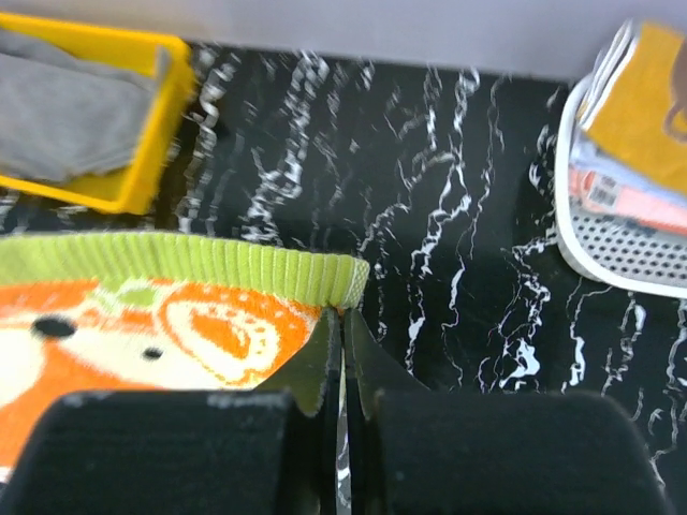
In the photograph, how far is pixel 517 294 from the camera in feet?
1.563

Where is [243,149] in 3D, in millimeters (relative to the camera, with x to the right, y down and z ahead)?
(-141, -152, 566)

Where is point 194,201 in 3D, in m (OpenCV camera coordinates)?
(-0.204, -0.081, 0.559)

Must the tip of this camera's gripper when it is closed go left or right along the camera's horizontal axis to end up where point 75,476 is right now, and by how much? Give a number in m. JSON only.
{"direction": "left", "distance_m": 0.018}

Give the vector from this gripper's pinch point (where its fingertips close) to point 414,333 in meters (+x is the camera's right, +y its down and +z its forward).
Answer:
(0.079, 0.062, 0.334)

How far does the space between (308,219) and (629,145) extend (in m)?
0.345

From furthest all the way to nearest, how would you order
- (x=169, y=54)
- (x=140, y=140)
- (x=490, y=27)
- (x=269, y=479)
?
(x=140, y=140) > (x=169, y=54) > (x=490, y=27) > (x=269, y=479)

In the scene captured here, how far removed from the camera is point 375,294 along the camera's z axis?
0.499 m

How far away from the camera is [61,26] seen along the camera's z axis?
0.584 m

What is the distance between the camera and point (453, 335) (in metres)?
0.476

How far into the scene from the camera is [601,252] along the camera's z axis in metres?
0.468

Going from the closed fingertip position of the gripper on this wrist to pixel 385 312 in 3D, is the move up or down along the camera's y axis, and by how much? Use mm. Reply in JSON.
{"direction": "down", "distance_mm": 40}

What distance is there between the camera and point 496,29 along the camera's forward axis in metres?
0.477

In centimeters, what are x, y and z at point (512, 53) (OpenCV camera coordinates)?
(20.0, -25.4, 50.5)

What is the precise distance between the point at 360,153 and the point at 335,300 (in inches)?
16.80

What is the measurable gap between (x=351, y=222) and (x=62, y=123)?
16.80 inches

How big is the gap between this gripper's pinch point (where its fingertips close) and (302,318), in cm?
1.5

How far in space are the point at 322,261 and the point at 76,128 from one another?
591mm

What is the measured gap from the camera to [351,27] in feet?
1.724

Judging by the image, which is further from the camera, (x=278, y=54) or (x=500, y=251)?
(x=278, y=54)

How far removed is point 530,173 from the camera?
50.5 cm

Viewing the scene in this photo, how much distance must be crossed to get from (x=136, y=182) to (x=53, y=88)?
9.25 inches

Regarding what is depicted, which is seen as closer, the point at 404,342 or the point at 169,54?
the point at 404,342

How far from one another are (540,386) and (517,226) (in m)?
0.181

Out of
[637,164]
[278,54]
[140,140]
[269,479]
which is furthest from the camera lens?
[278,54]

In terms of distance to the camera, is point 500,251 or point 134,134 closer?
point 500,251

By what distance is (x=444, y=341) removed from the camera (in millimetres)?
476
